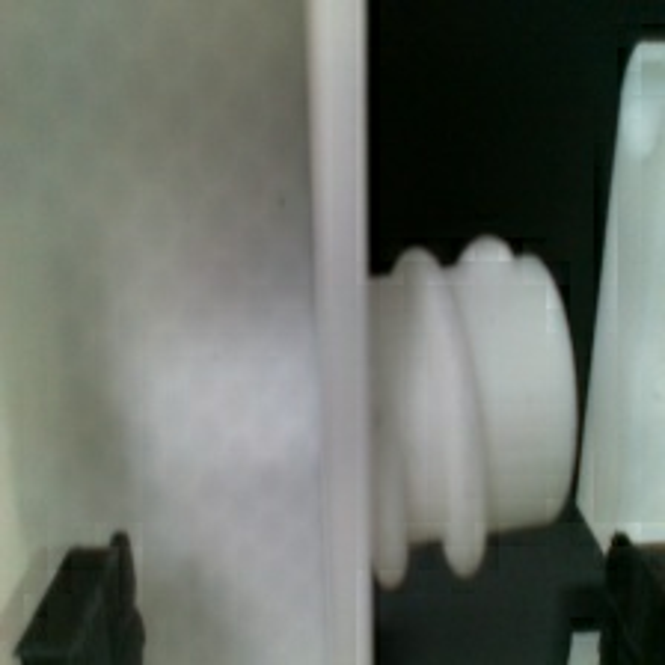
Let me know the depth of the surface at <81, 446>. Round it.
around 0.09 metres

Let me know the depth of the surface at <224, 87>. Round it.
around 0.08 metres

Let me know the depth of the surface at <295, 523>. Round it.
around 0.10 metres

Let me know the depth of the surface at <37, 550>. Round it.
around 0.09 metres

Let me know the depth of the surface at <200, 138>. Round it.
around 0.08 metres

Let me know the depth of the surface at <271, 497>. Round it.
around 0.10 metres

